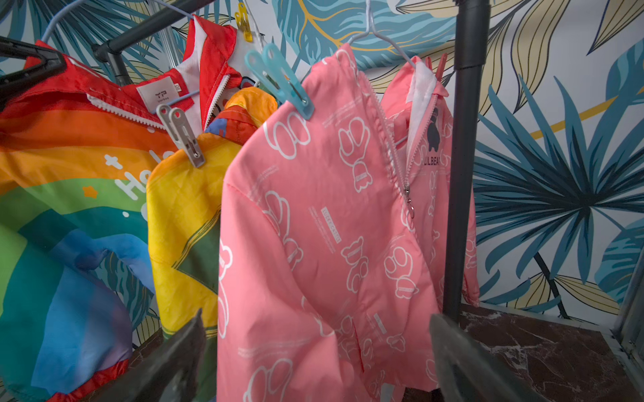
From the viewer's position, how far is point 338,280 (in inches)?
8.77

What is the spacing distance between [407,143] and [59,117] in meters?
0.387

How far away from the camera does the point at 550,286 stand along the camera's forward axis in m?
0.551

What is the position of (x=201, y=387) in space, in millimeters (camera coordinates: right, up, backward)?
(-101, -156, -199)

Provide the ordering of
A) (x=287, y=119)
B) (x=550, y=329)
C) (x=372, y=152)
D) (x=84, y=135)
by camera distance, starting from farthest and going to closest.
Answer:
(x=550, y=329)
(x=84, y=135)
(x=372, y=152)
(x=287, y=119)

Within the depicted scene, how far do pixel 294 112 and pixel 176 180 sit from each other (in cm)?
12.2

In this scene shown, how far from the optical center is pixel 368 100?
0.708 ft

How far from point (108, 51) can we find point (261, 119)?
0.394 meters

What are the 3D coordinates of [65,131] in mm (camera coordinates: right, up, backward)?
(-272, 67, -245)

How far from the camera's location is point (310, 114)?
189 millimetres

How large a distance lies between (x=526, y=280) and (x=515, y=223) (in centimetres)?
15.2

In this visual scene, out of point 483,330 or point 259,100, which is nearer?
point 259,100

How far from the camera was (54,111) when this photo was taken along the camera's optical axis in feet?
0.788

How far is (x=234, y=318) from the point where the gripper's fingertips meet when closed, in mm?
75

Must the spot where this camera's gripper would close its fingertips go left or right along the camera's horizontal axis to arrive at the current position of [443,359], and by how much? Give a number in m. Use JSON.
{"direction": "right", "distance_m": 0.048}

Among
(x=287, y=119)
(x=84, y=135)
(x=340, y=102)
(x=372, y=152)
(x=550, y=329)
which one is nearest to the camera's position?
(x=287, y=119)

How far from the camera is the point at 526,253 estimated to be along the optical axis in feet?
1.810

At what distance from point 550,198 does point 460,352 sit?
628 millimetres

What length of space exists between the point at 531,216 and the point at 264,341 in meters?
0.654

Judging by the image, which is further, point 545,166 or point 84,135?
point 545,166

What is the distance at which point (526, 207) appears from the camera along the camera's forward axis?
1.711ft

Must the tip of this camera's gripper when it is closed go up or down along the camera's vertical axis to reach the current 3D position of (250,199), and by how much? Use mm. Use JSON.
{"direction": "up", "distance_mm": 49}

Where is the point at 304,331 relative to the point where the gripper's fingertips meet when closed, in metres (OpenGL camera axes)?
(-0.009, -0.036, -0.061)

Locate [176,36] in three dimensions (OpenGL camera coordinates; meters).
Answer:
(-0.477, 0.512, -0.768)

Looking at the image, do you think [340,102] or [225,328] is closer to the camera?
[225,328]

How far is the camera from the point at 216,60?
33.7 cm

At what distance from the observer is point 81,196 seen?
251 mm
